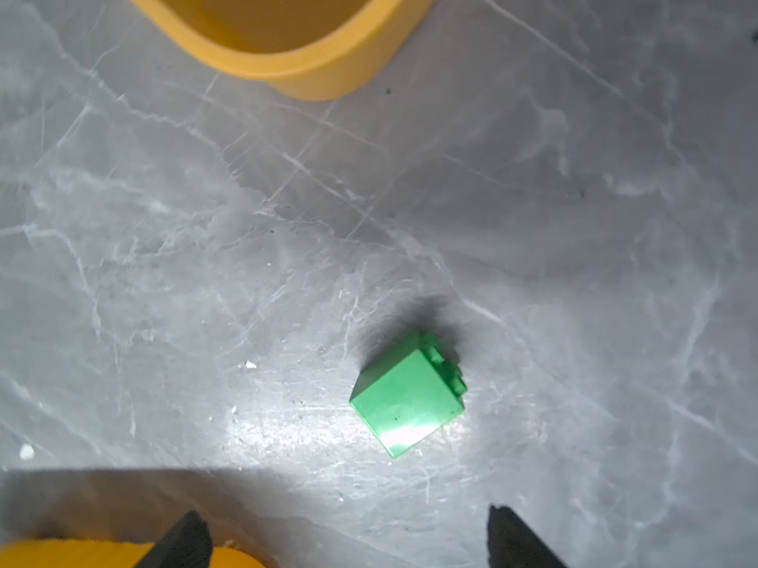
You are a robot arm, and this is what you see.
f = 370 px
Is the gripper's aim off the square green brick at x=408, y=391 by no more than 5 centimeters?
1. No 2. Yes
2
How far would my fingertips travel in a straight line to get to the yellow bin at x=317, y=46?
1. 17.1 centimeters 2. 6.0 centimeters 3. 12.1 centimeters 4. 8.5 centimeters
3
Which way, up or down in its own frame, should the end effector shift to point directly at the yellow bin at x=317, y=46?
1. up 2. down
1
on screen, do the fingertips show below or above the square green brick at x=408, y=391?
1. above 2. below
2
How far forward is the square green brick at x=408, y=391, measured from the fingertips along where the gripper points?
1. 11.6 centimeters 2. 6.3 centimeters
2
